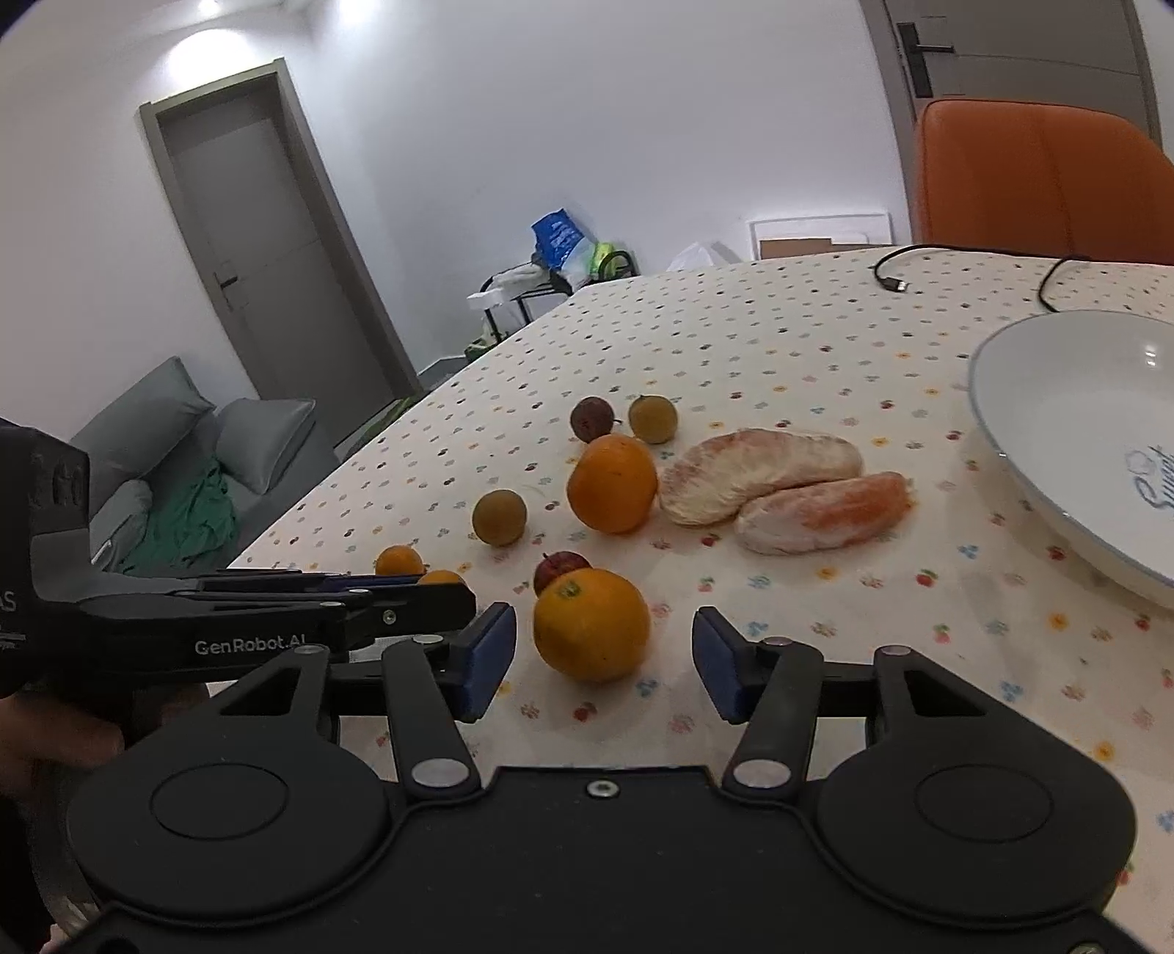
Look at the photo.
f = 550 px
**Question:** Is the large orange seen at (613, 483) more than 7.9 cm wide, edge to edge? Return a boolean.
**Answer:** false

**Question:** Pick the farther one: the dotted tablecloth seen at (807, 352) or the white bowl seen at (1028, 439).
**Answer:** The dotted tablecloth, it's more distant.

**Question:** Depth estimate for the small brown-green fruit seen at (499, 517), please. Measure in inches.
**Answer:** Estimated at 9.9 in.

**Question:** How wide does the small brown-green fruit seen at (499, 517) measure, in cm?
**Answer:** Around 2.7 cm, I'd say.

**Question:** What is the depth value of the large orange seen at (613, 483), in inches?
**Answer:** Looks like 8.8 in.

